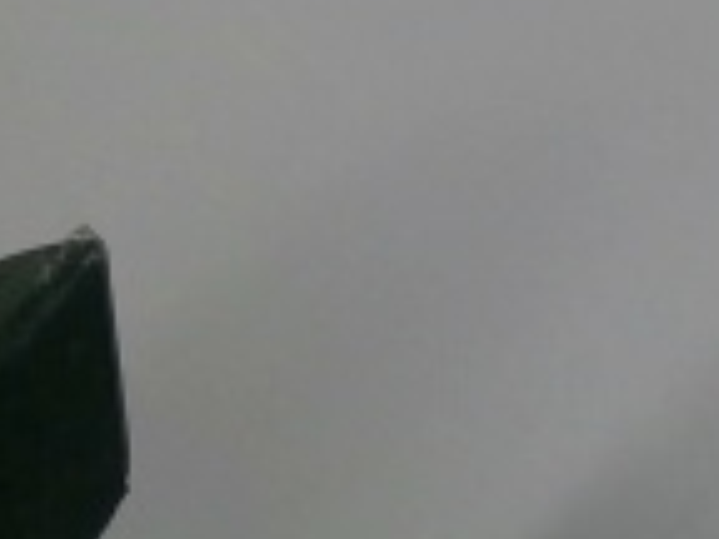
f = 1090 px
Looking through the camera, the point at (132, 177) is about 21.5 cm away.
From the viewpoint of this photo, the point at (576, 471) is 16.0 cm away.
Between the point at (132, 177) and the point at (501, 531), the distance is 10.3 cm.
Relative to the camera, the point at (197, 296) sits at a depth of 19.4 cm.
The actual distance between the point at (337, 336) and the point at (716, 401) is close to 6.2 cm.
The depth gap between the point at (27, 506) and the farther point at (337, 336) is 9.8 cm.
